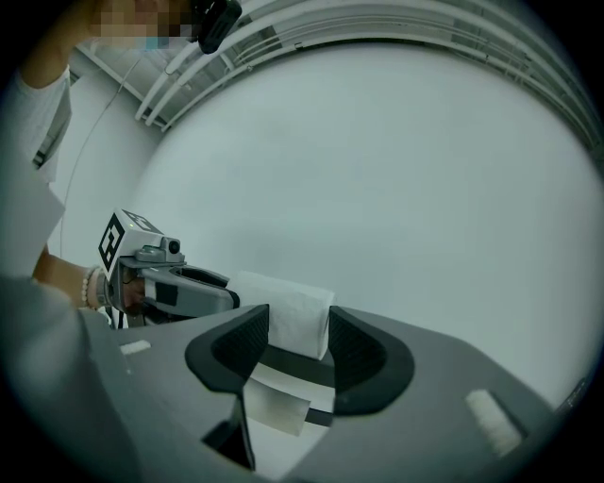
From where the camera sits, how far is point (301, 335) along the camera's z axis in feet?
0.359

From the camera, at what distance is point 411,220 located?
0.556ft

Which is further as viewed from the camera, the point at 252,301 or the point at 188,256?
the point at 188,256

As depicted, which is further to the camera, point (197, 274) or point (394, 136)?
point (394, 136)

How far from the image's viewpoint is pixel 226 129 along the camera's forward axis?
0.413 meters

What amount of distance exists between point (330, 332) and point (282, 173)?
10.44 inches

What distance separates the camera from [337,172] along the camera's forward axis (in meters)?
0.224

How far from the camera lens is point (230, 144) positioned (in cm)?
36.1

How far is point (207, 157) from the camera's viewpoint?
0.397 meters

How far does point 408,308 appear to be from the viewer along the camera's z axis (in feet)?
0.475

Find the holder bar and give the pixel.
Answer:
(293, 367)

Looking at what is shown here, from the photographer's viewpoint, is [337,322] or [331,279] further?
[331,279]

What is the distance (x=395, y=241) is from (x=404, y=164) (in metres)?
0.135

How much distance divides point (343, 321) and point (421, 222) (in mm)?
178

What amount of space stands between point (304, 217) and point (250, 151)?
24.7 cm

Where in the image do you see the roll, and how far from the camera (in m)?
(293, 317), 0.115 m

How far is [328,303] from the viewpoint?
0.356ft

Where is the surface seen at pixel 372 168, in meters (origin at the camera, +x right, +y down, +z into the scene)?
(0.116, -0.115, 0.206)

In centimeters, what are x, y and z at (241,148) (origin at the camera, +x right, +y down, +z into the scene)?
(-16.5, -24.5, 33.4)
